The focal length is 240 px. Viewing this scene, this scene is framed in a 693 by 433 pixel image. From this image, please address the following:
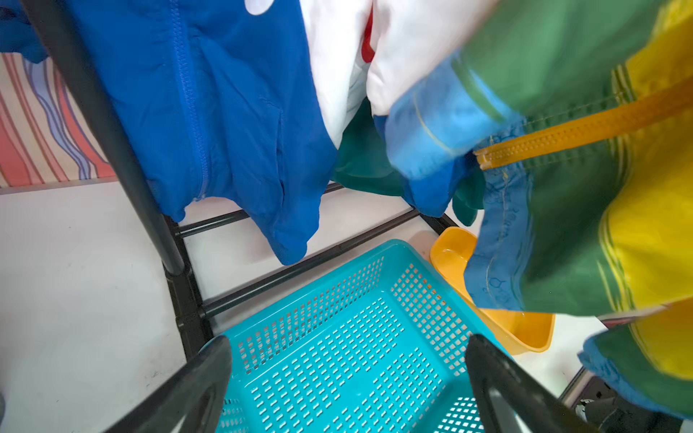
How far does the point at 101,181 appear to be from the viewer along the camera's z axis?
0.50 m

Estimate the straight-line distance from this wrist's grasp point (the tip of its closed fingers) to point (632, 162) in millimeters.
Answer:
141

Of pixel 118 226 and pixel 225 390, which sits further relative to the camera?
pixel 118 226

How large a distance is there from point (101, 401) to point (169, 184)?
265 mm

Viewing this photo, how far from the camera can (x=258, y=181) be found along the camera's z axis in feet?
0.84

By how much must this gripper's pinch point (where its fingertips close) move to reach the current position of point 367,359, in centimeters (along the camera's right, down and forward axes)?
(3.1, 16.7, 28.9)

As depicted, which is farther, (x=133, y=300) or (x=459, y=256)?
(x=459, y=256)

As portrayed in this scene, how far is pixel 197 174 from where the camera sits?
0.875 feet

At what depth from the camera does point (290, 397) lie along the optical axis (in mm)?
331

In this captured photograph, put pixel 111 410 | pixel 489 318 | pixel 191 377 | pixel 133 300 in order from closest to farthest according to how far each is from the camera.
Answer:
1. pixel 191 377
2. pixel 111 410
3. pixel 133 300
4. pixel 489 318

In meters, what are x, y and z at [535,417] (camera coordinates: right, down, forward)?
(0.047, 0.048, 0.061)

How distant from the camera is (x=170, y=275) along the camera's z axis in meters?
0.37

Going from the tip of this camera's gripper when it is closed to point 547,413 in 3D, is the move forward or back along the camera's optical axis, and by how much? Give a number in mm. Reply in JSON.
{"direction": "back", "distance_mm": 36}

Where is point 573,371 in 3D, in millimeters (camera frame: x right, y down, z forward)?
(428, 281, 459)

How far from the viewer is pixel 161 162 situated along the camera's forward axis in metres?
0.24

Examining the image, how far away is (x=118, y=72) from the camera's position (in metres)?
0.19

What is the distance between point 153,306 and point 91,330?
2.77 inches

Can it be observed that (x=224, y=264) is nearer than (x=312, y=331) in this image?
No

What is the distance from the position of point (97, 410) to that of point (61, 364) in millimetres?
77

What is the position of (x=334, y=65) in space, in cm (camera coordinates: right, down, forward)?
(-1.0, -9.9, 17.4)

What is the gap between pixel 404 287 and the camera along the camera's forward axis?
440 millimetres

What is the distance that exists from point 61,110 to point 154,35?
0.44 metres

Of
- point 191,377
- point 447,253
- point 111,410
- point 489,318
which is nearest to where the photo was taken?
point 191,377

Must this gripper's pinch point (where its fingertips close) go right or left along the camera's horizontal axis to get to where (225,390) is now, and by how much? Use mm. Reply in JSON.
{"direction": "left", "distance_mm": 47}

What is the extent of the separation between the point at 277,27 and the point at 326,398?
408 millimetres

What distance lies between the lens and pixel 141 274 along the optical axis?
0.39 meters

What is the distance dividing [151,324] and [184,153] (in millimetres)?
264
